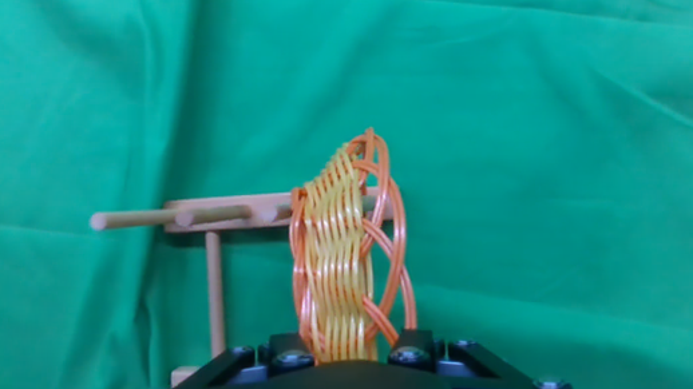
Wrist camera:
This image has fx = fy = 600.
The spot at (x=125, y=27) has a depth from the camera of 0.401 m.
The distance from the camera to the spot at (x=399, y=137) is 0.392 m.
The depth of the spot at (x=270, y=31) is 0.399 m.
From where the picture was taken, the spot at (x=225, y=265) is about 0.409 m away.
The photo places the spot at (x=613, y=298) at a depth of 0.372 m.
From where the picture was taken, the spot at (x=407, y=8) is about 0.387 m away.
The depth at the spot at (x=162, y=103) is 0.398 m.
